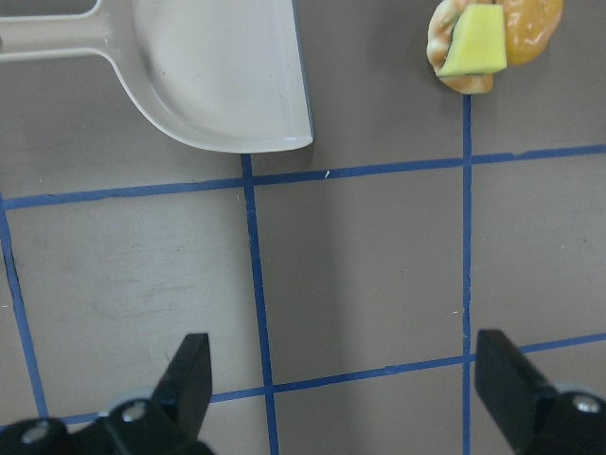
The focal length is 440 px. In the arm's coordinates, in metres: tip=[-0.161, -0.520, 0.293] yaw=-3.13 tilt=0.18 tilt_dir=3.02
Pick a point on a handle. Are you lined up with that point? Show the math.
Handle: pixel (43, 37)
Spot straight below the gripper: (276, 197)
Error right in the picture ~ -0.176 m
Error up in the picture ~ 0.141 m
Picture right, in the arm's axes = (cos(yaw), sin(yaw)) = (cos(-3.13), sin(-3.13)) = (-1.000, -0.012)
Picture up, in the arm's axes = (-sin(yaw), cos(yaw)) = (0.012, -1.000)
Move = error right * picture right + error up * picture up = -0.176 * (-1.000, -0.012) + 0.141 * (0.012, -1.000) = (0.178, -0.139) m
Goal = tip + move = (-0.161, -0.520) + (0.178, -0.139) = (0.017, -0.659) m
Distance to move = sqrt(0.178**2 + (-0.139)**2) = 0.226 m
Lined up (within 0.02 m)? 0.226 >= 0.02, so no
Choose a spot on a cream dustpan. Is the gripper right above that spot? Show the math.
Cream dustpan: pixel (209, 68)
Spot straight below the gripper: (276, 197)
Error right in the picture ~ -0.059 m
Error up in the picture ~ 0.126 m
Picture right, in the arm's axes = (cos(yaw), sin(yaw)) = (cos(-3.13), sin(-3.13)) = (-1.000, -0.012)
Picture up, in the arm's axes = (-sin(yaw), cos(yaw)) = (0.012, -1.000)
Move = error right * picture right + error up * picture up = -0.059 * (-1.000, -0.012) + 0.126 * (0.012, -1.000) = (0.061, -0.125) m
Goal = tip + move = (-0.161, -0.520) + (0.061, -0.125) = (-0.100, -0.645) m
Distance to move = sqrt(0.061**2 + (-0.125)**2) = 0.139 m
Lined up (within 0.02 m)? 0.139 >= 0.02, so no
